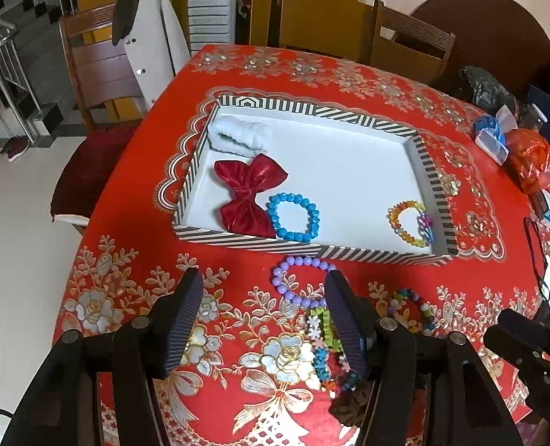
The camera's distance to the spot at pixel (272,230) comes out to 265 mm.
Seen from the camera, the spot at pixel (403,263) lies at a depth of 269 mm.
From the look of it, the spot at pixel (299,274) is 259 mm from the camera.
